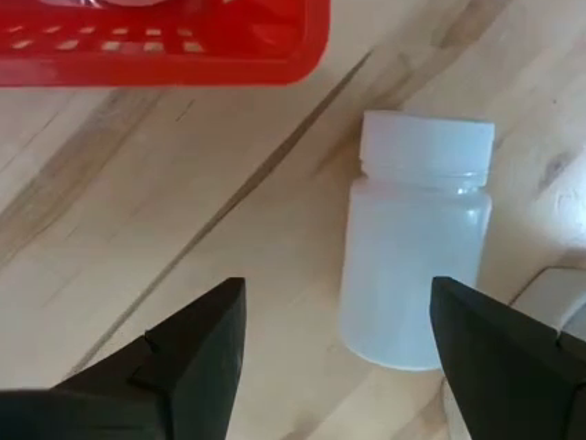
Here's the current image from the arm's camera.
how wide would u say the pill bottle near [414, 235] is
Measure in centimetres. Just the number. 3.8
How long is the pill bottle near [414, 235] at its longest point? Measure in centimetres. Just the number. 6.9
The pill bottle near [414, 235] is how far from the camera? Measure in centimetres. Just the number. 11.8
